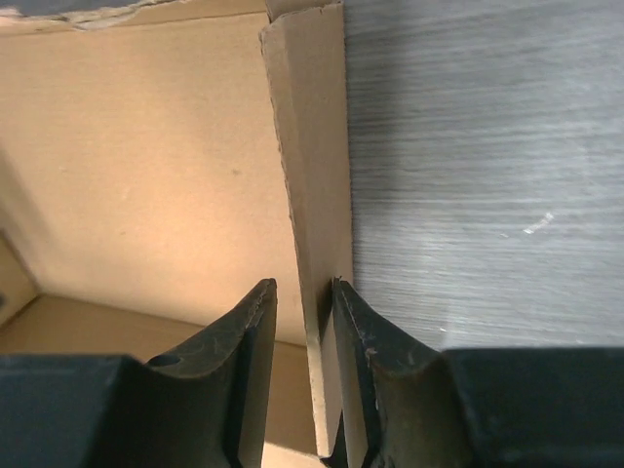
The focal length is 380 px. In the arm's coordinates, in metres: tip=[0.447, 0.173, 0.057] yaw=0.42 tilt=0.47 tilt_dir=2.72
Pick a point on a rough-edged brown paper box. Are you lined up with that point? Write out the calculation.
Rough-edged brown paper box: pixel (148, 204)
Spot straight below the gripper: (330, 233)
Offset right in the picture ~ -0.105 m
Offset up in the picture ~ 0.000 m
Picture right, in the arm's axes = (cos(yaw), sin(yaw)) = (cos(0.42), sin(0.42)) = (0.913, 0.408)
Picture up, in the arm's axes = (-sin(yaw), cos(yaw)) = (-0.408, 0.913)
Move = offset right * picture right + offset up * picture up = -0.105 * (0.913, 0.408) + 0.000 * (-0.408, 0.913) = (-0.096, -0.043) m
Goal = tip + move = (0.447, 0.173) + (-0.096, -0.043) = (0.351, 0.130) m
Length of the move = sqrt((-0.096)**2 + (-0.043)**2) = 0.105 m
Lined up (within 0.02 m)? 0.105 >= 0.02, so no
